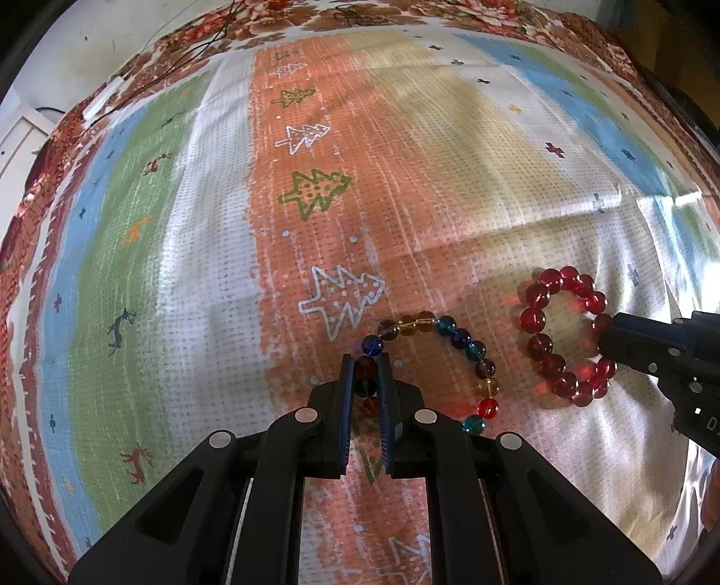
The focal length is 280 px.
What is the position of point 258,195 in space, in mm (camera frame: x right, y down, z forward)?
(-65, -63, 154)

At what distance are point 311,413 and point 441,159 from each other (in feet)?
0.527

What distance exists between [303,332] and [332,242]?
48mm

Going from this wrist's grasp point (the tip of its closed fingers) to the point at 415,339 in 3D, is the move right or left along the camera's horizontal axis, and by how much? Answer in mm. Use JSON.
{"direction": "right", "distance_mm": 23}

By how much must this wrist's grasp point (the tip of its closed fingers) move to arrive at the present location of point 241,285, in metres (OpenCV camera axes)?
(-0.063, -0.041, 0.002)

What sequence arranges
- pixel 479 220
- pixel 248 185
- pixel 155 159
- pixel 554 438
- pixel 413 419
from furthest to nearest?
1. pixel 155 159
2. pixel 248 185
3. pixel 479 220
4. pixel 554 438
5. pixel 413 419

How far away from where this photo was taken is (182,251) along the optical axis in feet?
0.465

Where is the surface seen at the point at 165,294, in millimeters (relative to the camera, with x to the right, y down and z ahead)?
(-115, -2, 131)

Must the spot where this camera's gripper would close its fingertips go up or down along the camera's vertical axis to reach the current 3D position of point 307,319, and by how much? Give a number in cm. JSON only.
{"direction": "up", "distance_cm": 2.5}

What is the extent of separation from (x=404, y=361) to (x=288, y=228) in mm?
92

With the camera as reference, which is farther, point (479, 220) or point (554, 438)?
point (479, 220)

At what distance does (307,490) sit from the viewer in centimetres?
9.6

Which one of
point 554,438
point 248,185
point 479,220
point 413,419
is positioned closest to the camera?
point 413,419

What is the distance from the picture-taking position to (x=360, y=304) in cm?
12.7

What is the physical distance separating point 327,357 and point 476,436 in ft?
0.234

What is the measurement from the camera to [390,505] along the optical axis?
9.3 centimetres

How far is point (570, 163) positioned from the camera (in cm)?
15.5

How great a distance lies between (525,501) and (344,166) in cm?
18.0

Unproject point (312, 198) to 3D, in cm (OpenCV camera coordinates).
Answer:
(-3.0, -5.7, 15.1)

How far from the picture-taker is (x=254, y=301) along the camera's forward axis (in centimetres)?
12.9

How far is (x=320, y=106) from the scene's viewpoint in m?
0.188

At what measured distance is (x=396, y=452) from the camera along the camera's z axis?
0.067 meters

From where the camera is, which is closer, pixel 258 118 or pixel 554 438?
pixel 554 438

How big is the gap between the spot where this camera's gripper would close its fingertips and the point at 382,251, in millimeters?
58

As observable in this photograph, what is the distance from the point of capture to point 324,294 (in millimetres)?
130

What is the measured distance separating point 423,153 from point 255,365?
6.22 inches

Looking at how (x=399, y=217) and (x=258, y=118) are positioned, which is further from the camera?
(x=258, y=118)
